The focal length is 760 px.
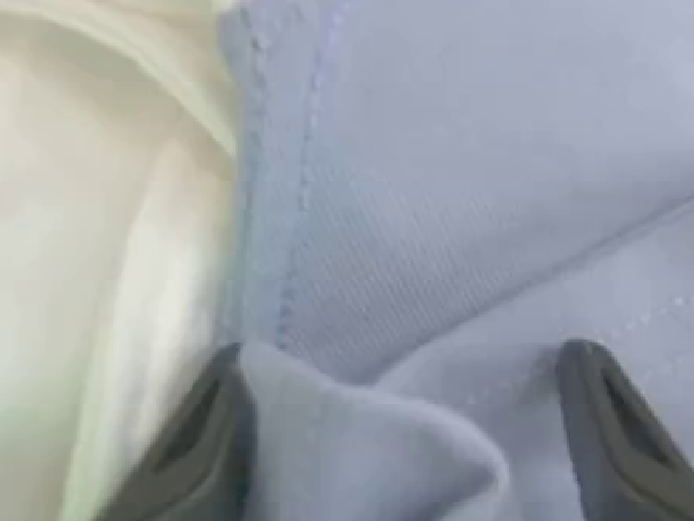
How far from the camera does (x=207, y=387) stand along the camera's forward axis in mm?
95

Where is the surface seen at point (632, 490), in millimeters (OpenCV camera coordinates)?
(31, 25, 78)

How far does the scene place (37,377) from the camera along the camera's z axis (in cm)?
10.7

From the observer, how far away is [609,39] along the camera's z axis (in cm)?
13.4

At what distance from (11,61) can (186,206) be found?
0.04m

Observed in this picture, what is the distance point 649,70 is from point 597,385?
2.70 inches

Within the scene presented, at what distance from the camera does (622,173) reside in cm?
12.6

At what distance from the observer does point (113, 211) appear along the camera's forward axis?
0.384 ft

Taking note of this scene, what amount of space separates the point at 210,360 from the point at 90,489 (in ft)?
0.08

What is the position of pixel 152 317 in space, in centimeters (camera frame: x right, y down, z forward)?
(-2.7, 0.8, 10.8)

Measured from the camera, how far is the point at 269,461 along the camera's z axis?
9.0 cm

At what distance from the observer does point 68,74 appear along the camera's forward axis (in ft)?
0.41

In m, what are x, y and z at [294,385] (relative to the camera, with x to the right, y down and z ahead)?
(-0.006, 0.015, 0.092)

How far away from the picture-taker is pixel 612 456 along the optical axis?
0.269ft

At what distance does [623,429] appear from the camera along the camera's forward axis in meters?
0.09
